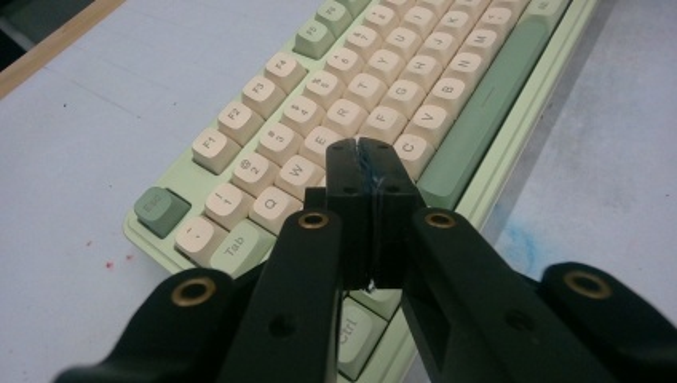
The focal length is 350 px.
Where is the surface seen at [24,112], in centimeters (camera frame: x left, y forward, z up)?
(25.8, 28.3, 6.5)

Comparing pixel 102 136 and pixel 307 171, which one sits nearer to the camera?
pixel 307 171

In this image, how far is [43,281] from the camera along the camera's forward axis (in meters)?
0.19

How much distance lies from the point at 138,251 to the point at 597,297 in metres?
0.20

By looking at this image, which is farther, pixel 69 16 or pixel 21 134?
pixel 69 16

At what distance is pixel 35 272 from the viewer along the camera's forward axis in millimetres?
197

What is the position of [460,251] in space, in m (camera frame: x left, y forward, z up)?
(-0.024, 0.069, -0.012)

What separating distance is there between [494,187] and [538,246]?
0.03m

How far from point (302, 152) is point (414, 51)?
83mm

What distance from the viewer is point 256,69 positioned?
0.814 ft

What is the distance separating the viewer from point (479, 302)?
0.06 metres

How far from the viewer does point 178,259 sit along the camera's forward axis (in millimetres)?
149

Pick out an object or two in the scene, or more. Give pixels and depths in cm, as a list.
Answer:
- Tab key (235, 243): 14.2 cm

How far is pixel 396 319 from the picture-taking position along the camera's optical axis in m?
0.12

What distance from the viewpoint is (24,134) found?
26.7cm

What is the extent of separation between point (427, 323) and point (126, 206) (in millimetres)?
199

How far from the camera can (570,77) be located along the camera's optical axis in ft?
0.62

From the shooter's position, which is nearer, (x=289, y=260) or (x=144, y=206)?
(x=289, y=260)
